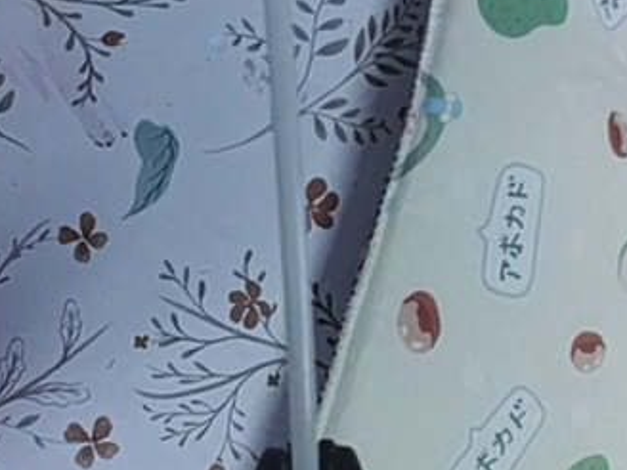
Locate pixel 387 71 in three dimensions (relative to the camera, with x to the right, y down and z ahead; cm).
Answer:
(2.5, -5.4, 21.2)

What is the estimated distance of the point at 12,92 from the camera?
161 mm

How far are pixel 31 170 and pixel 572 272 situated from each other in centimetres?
17.6

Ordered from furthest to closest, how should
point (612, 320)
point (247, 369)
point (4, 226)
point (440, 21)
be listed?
point (612, 320) → point (440, 21) → point (247, 369) → point (4, 226)

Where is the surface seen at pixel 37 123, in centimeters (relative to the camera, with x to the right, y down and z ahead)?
(-7.5, -2.9, 16.3)

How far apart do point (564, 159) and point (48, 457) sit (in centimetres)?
18.8

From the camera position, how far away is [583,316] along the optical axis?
0.216 m

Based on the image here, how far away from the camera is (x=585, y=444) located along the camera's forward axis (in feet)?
0.693

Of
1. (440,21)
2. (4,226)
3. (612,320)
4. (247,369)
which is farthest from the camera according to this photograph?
(612,320)

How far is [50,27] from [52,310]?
0.078m

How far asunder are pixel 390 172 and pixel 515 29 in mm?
75

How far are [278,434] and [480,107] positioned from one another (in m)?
0.118

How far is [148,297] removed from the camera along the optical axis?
6.73 inches

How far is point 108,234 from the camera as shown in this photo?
169 millimetres

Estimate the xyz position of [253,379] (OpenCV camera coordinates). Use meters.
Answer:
(-0.017, 0.041, 0.181)

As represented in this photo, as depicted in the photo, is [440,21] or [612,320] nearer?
[440,21]

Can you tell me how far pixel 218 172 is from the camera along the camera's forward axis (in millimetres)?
183

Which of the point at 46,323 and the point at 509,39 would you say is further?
the point at 509,39

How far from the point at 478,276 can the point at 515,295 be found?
0.054ft

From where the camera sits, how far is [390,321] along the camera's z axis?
0.183 meters

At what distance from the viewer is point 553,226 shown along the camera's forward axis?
0.697ft

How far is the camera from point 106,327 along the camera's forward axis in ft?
0.543
